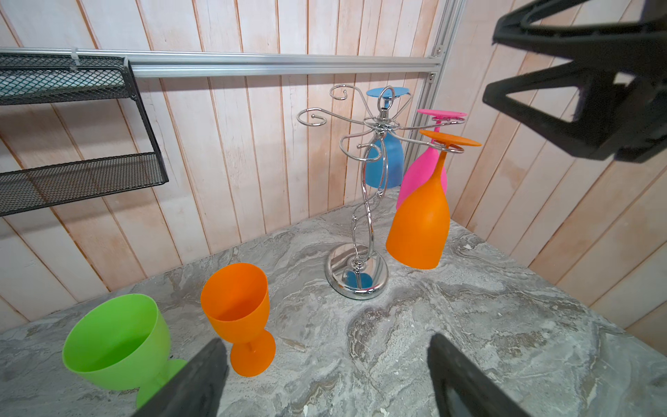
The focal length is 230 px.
If the arm slides the green goblet at [116, 348] to the left in the image, does that move it away from or toward the orange goblet at [235, 293]?

away from

If I drag the orange goblet at [235, 293] straight away from the green goblet at [116, 348], which way does it move in the image, left or right?

right

